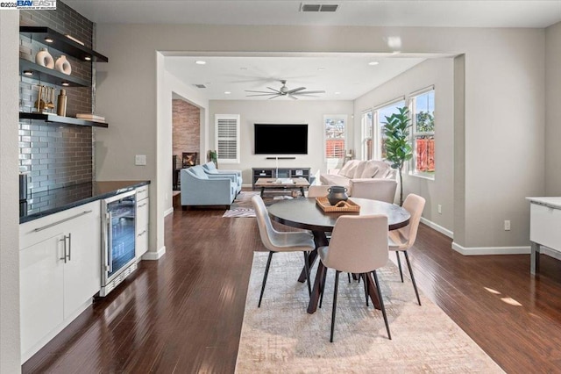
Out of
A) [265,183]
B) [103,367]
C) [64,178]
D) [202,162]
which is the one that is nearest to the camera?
[103,367]

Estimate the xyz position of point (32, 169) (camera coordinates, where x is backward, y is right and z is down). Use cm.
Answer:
(-306, -208, -15)

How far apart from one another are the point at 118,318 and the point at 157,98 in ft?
7.95

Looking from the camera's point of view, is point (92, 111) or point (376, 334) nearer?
point (376, 334)

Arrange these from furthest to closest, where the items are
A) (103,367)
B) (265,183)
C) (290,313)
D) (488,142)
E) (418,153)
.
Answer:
(265,183) → (418,153) → (488,142) → (290,313) → (103,367)

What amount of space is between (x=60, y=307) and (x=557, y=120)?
508 centimetres

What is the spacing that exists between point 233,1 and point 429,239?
153 inches

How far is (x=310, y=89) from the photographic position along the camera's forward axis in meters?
9.10

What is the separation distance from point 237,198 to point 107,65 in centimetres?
517

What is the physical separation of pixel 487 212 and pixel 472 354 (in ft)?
8.64

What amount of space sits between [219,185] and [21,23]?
4.83 m

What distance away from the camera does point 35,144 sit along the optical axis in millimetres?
3092

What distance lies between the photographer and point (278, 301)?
2.96 metres

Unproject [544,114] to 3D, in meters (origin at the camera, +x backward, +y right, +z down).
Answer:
(-4.25, 3.08, -0.84)

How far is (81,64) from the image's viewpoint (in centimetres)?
381

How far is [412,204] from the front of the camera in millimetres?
3080

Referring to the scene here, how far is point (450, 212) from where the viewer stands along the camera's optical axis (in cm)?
517

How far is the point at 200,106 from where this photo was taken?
31.8ft

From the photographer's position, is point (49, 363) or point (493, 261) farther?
point (493, 261)

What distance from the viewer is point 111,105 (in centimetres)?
408

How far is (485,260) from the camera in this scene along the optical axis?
13.6 feet

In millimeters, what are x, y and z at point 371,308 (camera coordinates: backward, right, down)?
(-2830, 704, 942)

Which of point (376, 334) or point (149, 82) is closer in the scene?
point (376, 334)
